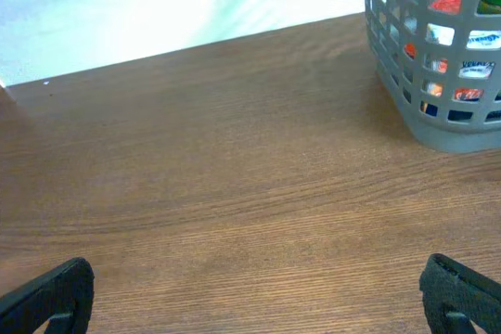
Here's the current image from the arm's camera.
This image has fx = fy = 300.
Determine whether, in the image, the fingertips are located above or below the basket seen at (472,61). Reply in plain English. The fingertips appear below the basket seen at (472,61) in the image.
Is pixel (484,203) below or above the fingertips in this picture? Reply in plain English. In the picture, pixel (484,203) is above the fingertips.
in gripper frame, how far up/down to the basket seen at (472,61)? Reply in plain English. The gripper's vertical error to the basket seen at (472,61), expressed in its own frame, is 5 centimeters up.
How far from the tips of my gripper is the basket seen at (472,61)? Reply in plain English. The basket is located 22 centimeters from the end effector's fingertips.
